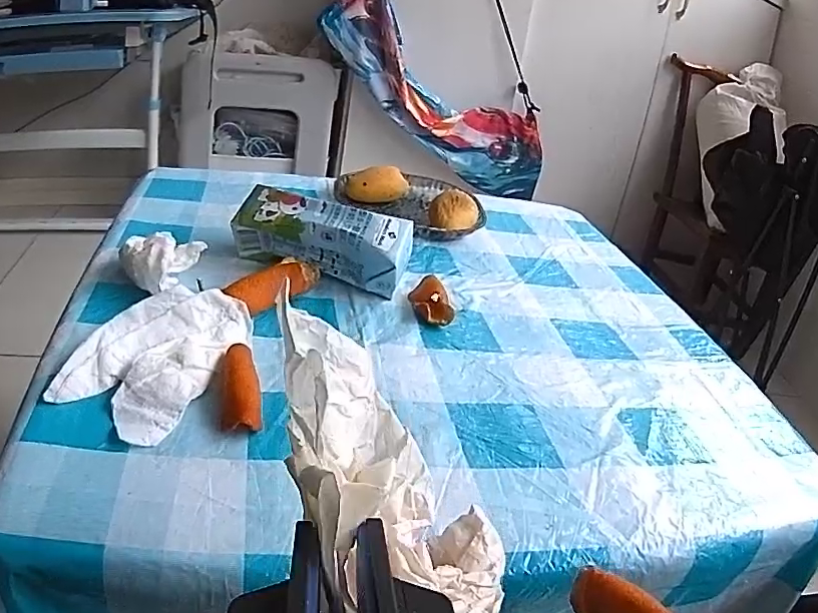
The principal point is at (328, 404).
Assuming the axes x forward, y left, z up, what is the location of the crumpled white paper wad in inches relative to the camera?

(5.2, -0.3, -0.7)

